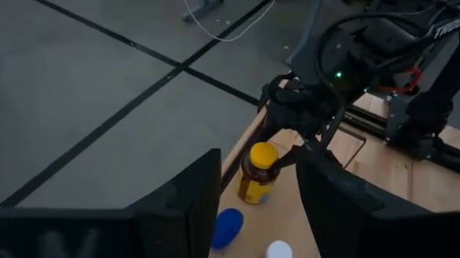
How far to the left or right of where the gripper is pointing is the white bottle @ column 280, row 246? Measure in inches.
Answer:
Right: 2.1 in
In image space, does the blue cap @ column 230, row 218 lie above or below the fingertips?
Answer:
Below
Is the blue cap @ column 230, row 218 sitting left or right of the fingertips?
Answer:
Left
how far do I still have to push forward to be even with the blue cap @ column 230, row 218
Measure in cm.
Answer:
22.5 cm
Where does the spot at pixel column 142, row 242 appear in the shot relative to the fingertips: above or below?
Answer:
Below
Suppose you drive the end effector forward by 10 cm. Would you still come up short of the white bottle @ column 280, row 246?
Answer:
Yes
